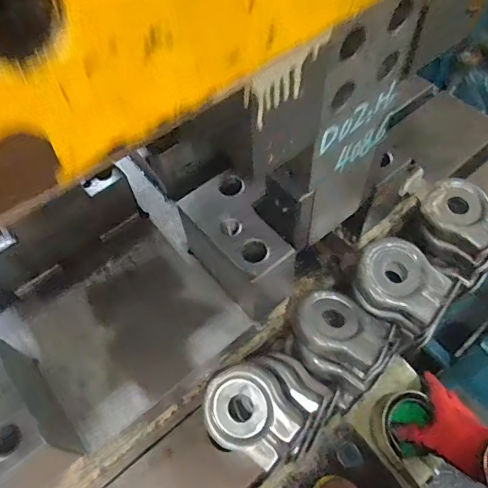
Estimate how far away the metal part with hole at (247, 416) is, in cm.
52.9
